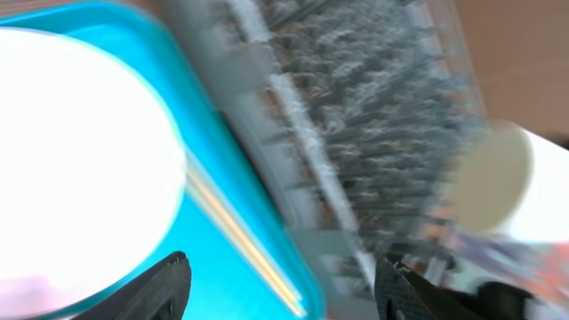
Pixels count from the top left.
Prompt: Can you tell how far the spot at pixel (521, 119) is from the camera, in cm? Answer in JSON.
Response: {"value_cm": 74.4}

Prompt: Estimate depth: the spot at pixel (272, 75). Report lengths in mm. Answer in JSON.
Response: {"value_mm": 242}

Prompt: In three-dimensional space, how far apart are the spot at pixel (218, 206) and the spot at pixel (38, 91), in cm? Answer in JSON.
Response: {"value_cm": 17.0}

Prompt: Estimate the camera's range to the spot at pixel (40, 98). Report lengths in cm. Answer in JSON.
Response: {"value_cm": 21.6}

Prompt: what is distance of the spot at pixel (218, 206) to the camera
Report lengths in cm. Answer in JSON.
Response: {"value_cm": 29.9}

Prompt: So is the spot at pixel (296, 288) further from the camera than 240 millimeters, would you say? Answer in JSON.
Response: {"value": true}

